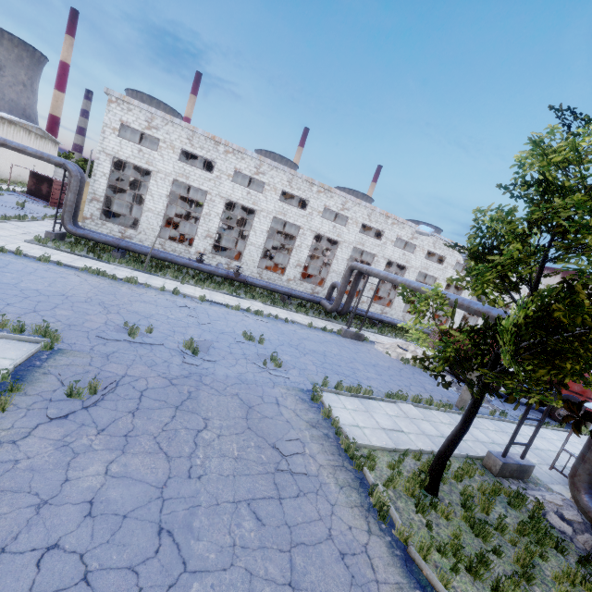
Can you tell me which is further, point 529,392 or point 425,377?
point 425,377

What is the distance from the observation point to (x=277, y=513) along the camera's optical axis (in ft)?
19.5

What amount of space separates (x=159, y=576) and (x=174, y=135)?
27206 mm

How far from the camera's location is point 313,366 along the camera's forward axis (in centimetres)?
1405

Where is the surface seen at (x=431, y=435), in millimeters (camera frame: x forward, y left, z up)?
(11406, -5222, -5365)

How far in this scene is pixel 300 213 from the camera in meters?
28.5

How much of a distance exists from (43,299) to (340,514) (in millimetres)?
12691

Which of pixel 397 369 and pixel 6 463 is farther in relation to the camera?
pixel 397 369

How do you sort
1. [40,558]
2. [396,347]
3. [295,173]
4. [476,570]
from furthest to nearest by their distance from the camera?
[295,173]
[396,347]
[476,570]
[40,558]

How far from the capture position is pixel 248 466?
6852 millimetres

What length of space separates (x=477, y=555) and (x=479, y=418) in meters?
10.5

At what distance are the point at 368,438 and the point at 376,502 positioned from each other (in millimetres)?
2862

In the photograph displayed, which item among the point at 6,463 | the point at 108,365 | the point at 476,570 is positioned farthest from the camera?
the point at 108,365

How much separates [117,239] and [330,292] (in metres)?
17.9

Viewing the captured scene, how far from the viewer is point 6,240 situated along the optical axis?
1666cm

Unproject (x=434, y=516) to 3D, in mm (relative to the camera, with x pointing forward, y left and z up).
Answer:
(7312, -3416, -5450)

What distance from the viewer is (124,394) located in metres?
7.79

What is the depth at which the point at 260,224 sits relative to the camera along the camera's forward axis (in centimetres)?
2769

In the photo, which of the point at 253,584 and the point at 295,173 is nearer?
the point at 253,584

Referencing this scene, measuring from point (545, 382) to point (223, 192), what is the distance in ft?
83.9

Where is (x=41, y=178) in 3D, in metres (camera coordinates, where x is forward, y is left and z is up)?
(35.41, 30.48, 14.11)

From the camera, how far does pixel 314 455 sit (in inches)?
315

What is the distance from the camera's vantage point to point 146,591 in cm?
410
